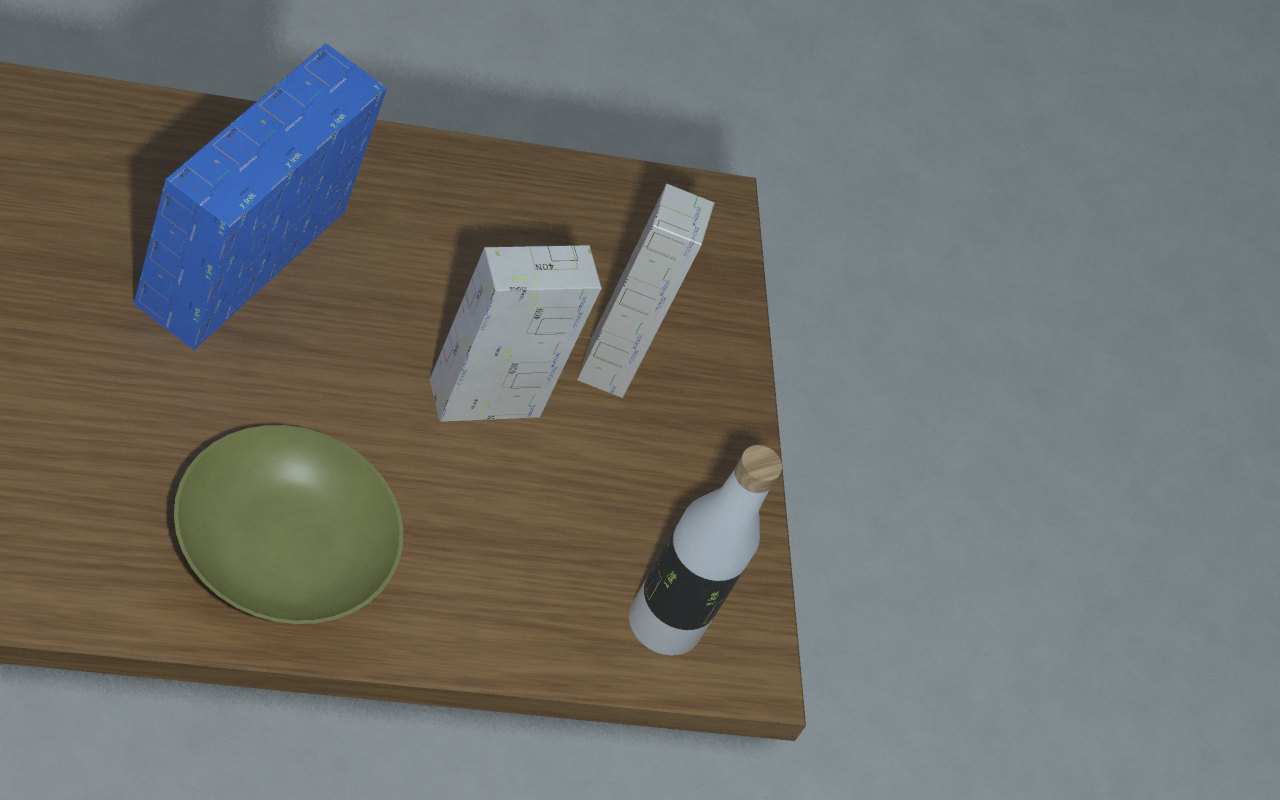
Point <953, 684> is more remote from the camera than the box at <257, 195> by 1.05m.
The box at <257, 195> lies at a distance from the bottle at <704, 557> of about 0.43m.
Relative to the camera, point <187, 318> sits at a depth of 2.17m.
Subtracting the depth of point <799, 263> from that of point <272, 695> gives -0.54m.
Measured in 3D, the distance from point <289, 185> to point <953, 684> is 1.28m.
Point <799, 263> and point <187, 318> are 1.37m apart.
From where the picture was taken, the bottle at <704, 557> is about 2.06m away.
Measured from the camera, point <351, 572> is 2.12m away.
